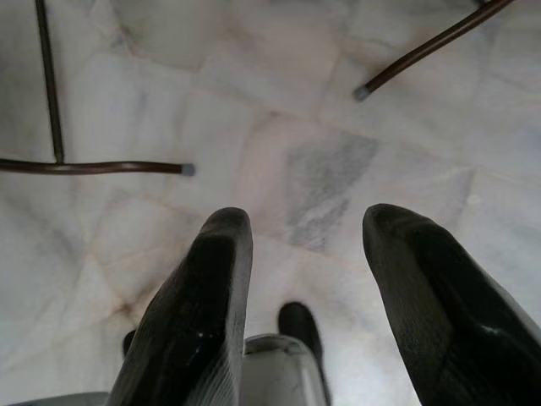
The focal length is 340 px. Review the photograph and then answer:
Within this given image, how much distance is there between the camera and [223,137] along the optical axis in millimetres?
736

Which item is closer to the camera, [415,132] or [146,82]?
[415,132]

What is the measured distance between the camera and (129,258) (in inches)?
27.80

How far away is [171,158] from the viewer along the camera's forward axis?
29.29 inches

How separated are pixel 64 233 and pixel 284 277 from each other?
0.490m

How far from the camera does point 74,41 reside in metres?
0.854

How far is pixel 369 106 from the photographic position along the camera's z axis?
27.48 inches

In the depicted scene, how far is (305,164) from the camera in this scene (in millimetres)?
691

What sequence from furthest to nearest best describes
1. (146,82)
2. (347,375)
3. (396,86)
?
(146,82) > (396,86) > (347,375)

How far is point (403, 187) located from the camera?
658mm

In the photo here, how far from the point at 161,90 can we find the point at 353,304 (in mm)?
633

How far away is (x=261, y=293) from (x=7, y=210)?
0.629 metres

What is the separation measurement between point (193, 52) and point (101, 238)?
47.8 cm

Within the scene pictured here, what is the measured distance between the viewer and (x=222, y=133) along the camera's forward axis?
0.739 m

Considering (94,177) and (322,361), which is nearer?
(322,361)

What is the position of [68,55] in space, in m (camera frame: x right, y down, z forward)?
(-0.506, -0.363, 0.850)

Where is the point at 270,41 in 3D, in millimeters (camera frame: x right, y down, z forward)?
(-3, -375, 803)

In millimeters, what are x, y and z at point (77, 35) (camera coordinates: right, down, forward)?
(-486, -416, 856)

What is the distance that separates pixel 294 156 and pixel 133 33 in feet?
1.733

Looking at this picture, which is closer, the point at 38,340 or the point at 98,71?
the point at 38,340

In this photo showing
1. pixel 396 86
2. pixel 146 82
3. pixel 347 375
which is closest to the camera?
pixel 347 375

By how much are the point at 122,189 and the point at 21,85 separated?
0.414 meters

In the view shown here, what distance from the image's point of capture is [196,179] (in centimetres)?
72.0
